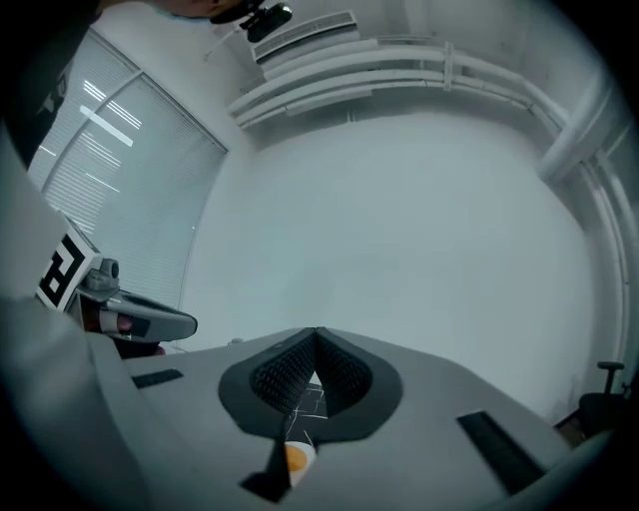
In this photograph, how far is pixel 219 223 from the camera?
116.7 centimetres

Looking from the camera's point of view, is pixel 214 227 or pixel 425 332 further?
pixel 214 227

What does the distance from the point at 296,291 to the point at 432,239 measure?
79.6 cm

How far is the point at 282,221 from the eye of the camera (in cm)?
103.3

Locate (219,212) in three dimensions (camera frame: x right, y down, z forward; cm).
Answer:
(-88.4, -36.6, 116.5)

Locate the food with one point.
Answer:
[295,458]

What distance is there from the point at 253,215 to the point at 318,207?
568mm

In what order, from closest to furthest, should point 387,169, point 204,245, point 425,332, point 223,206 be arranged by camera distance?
point 425,332 → point 387,169 → point 204,245 → point 223,206

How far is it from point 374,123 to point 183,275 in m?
1.984

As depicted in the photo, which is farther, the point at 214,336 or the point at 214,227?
the point at 214,227

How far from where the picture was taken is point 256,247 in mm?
1043

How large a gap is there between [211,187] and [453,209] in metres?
1.776

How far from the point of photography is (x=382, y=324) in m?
0.645

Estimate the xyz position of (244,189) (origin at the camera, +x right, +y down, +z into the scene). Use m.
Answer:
(-0.739, -0.634, 1.328)

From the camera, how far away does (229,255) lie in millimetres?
1109

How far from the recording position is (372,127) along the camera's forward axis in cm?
102.0

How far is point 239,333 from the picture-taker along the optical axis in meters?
0.883

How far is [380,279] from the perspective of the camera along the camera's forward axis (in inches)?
27.97
